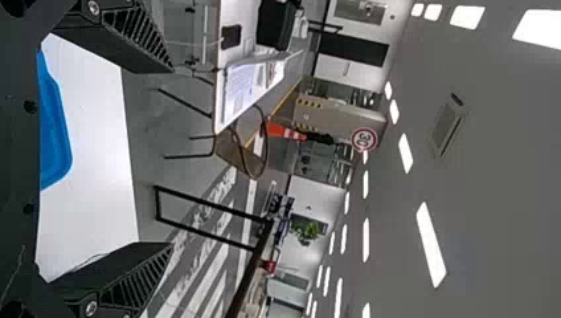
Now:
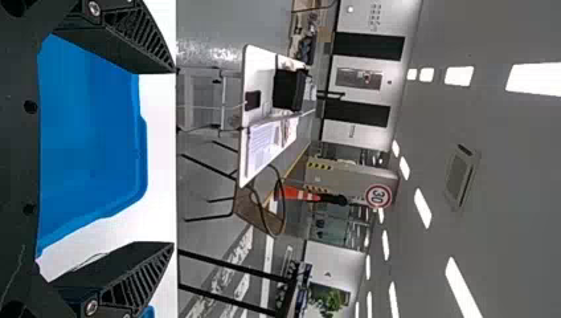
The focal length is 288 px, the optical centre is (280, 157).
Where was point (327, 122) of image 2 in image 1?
[321, 57]
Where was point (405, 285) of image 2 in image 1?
[378, 222]
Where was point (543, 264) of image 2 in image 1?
[505, 216]
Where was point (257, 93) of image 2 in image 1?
[237, 27]
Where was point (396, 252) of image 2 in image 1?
[374, 191]
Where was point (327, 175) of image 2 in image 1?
[316, 114]
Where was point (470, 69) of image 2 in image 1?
[480, 10]
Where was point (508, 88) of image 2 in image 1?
[516, 36]
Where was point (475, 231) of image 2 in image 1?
[451, 180]
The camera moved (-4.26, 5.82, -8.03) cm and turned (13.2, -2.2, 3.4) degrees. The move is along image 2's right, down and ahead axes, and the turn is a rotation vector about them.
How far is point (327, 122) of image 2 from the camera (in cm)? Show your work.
Match in image 1: (321, 57)
Lens distortion: small
With the camera's turn undone = (321, 57) rotated by (-13.2, 2.2, -3.4) degrees = (326, 124)
Parallax in y = 124 - 122 = 2 px, too small to triangulate
Depth ~ 920.7 cm
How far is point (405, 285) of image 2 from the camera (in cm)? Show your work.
Match in image 1: (378, 222)
Lens distortion: small
With the camera's turn undone = (378, 222) rotated by (-13.2, 2.2, -3.4) degrees = (405, 291)
Parallax in y = 291 - 285 = 6 px, too small to triangulate
Depth ~ 562.2 cm
